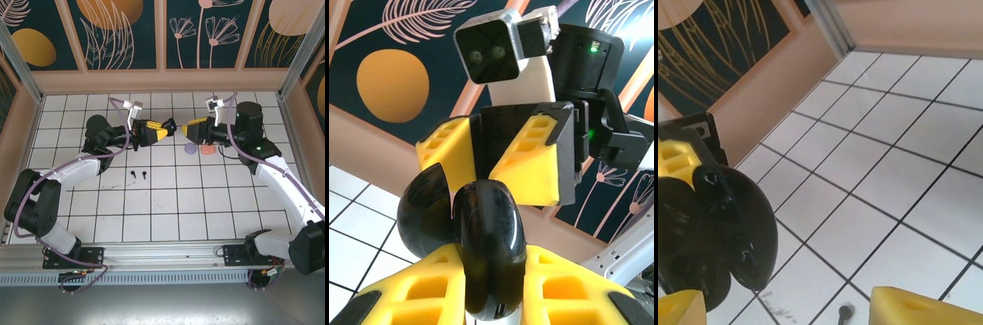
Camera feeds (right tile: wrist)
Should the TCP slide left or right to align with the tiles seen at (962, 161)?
Right, as far as I can tell.
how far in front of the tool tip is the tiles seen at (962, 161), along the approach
355 mm.
